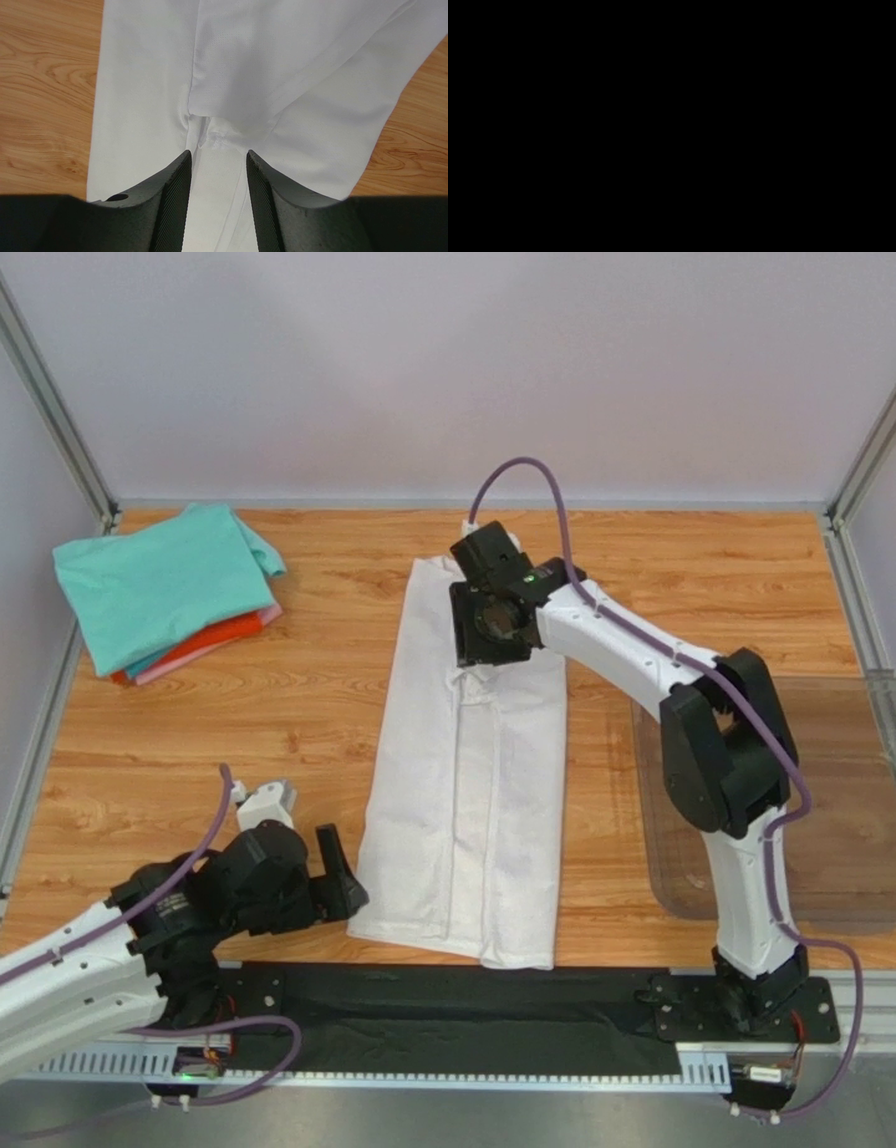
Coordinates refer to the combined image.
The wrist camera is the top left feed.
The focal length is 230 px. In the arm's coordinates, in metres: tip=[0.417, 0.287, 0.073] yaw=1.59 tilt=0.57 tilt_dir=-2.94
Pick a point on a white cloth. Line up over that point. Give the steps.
White cloth: pixel (262, 69)
Spot straight below the gripper: (227, 125)
Error right in the picture ~ 0.028 m
Error up in the picture ~ 0.049 m
Picture right, in the arm's axes = (cos(yaw), sin(yaw)) = (cos(1.59), sin(1.59)) = (-0.019, 1.000)
Picture up, in the arm's axes = (-sin(yaw), cos(yaw)) = (-1.000, -0.019)
Move = error right * picture right + error up * picture up = 0.028 * (-0.019, 1.000) + 0.049 * (-1.000, -0.019) = (-0.050, 0.027) m
New position = tip + move = (0.417, 0.287) + (-0.050, 0.027) = (0.367, 0.314) m
Length of the move = sqrt((-0.050)**2 + 0.027**2) = 0.057 m
Already lined up (within 0.02 m)? 0.057 >= 0.02, so no
